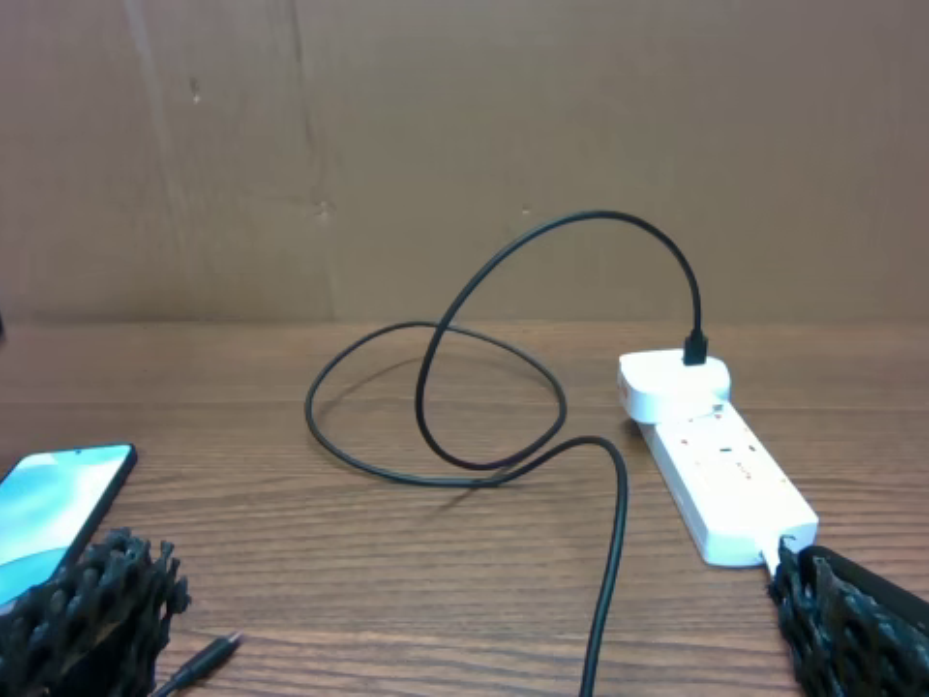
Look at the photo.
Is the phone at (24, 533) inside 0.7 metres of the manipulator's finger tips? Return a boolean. True
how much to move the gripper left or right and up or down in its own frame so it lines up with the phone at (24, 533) Left 0.266 metres, down 0.174 metres
